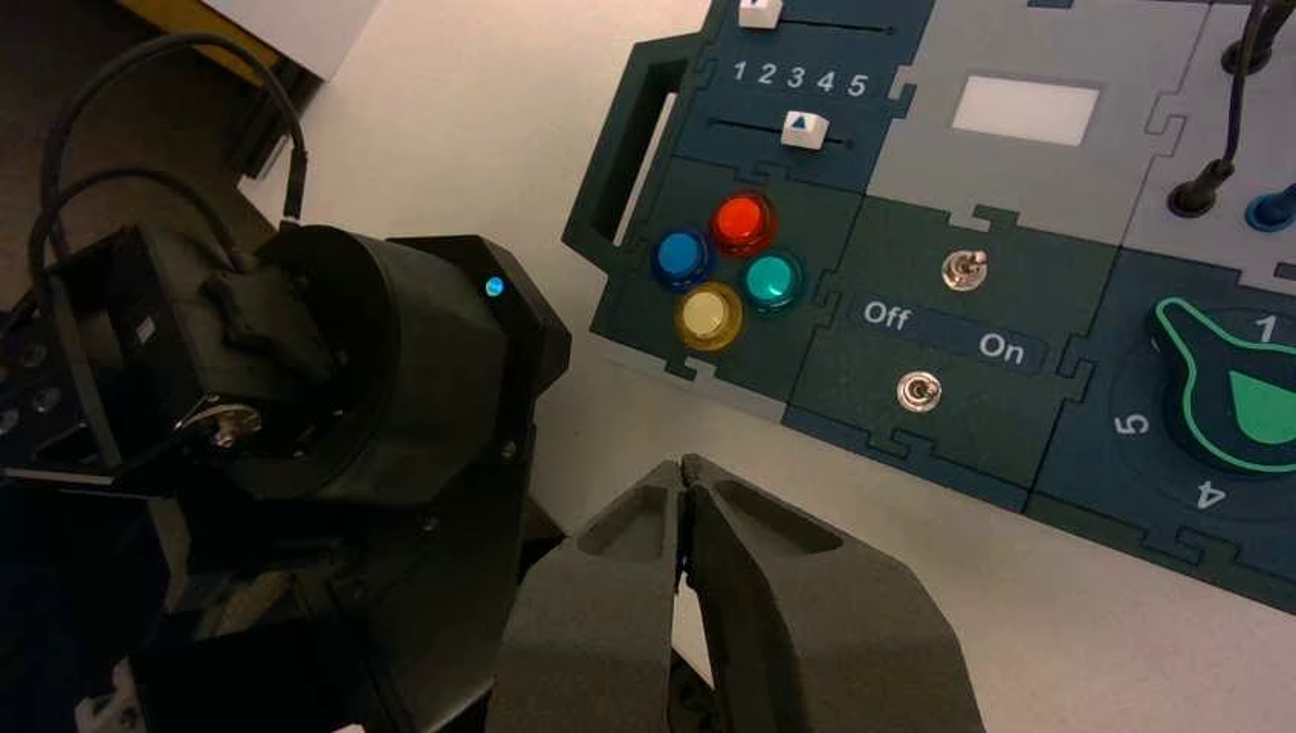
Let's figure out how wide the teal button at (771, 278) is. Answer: 2.4 cm.
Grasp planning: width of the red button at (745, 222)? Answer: 3.0 cm.
